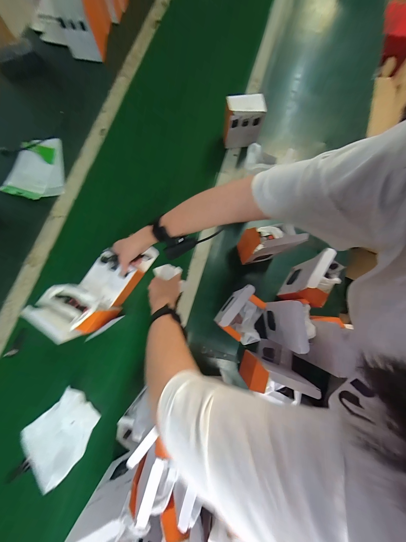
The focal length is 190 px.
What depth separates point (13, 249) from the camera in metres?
0.606

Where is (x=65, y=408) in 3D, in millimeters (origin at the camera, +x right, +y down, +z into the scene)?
(-326, 324, 454)

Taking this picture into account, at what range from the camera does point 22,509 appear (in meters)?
0.535

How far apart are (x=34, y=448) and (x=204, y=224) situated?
64.3 cm

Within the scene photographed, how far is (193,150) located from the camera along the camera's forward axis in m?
0.666

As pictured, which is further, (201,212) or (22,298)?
(22,298)

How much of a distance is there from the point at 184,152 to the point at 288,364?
0.746m

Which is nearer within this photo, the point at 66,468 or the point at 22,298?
the point at 66,468

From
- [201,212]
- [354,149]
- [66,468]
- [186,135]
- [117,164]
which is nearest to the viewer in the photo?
[354,149]

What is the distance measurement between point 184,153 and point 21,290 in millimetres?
665

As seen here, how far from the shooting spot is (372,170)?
170 millimetres

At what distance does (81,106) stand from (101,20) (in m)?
0.264

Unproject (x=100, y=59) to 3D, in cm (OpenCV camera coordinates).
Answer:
(-35.5, -73.3, 66.6)

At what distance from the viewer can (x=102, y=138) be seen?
2.063 feet

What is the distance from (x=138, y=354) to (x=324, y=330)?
468mm

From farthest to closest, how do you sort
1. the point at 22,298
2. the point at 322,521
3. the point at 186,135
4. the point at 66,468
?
the point at 186,135, the point at 22,298, the point at 66,468, the point at 322,521

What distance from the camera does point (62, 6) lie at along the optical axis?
0.557 meters

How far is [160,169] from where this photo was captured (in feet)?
2.588

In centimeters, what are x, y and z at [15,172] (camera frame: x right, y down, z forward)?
(-56.1, -29.6, 57.5)

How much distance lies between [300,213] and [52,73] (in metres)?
0.998

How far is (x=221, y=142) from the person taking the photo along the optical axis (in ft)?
1.983

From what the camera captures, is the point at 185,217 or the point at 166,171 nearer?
the point at 185,217

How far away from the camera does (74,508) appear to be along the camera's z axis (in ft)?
1.936
